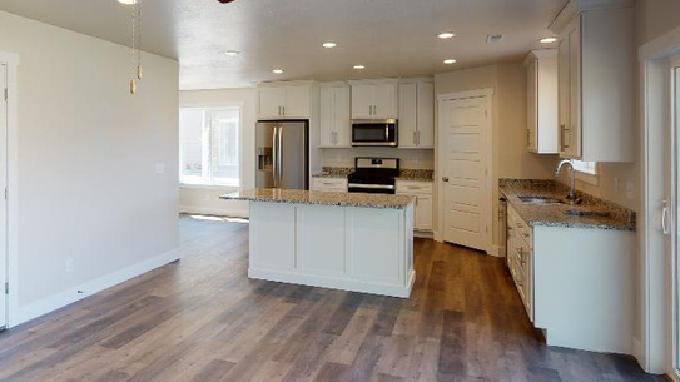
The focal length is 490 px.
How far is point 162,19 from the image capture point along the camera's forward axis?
12.1ft

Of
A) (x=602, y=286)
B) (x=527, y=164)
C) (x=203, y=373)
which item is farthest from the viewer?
(x=527, y=164)

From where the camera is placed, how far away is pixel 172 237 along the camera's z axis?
5.64m

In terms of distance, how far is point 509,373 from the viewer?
126 inches

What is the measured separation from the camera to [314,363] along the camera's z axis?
320 cm

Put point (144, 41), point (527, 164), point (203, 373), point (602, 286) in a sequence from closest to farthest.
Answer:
point (203, 373)
point (602, 286)
point (144, 41)
point (527, 164)

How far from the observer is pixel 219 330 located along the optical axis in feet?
12.0

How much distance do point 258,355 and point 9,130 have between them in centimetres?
254

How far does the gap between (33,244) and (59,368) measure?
1307 millimetres

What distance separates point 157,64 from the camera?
5174mm

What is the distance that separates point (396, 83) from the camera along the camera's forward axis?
7.37 meters

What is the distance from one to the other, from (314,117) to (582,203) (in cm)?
415

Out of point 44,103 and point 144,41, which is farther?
point 144,41

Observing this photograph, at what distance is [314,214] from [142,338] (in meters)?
2.06

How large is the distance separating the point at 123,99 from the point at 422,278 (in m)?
3.62

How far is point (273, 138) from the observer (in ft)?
25.3

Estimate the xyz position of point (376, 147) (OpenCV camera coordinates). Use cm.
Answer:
(51, -70, 787)

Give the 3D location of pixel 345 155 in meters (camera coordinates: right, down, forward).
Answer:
(0.02, -0.58, 8.10)

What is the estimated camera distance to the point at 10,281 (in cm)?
351

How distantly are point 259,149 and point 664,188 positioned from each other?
5.73 metres

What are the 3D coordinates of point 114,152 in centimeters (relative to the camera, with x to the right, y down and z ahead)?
(-227, -39, 458)

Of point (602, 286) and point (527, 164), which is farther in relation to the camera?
point (527, 164)

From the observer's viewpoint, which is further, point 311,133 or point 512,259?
point 311,133
